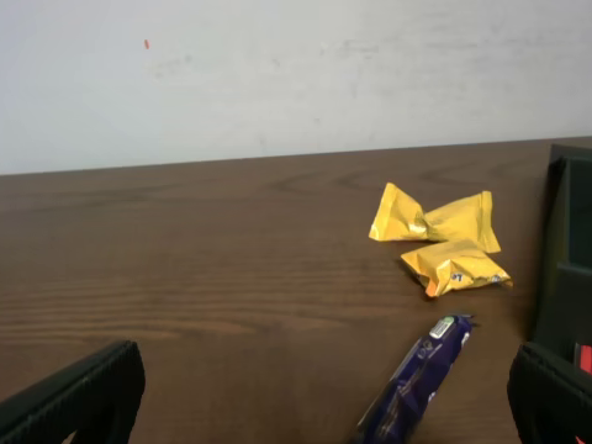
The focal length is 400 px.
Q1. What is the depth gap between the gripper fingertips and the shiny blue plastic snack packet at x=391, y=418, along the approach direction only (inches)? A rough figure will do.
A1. 3in along the approach axis.

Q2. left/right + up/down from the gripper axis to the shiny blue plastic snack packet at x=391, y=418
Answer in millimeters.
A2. Move 38mm right and 117mm down.

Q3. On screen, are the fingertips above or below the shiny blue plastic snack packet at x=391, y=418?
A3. In the image, the fingertips are above the shiny blue plastic snack packet at x=391, y=418.

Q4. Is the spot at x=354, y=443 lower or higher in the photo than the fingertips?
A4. In the photo, the spot at x=354, y=443 appears lower than the fingertips.

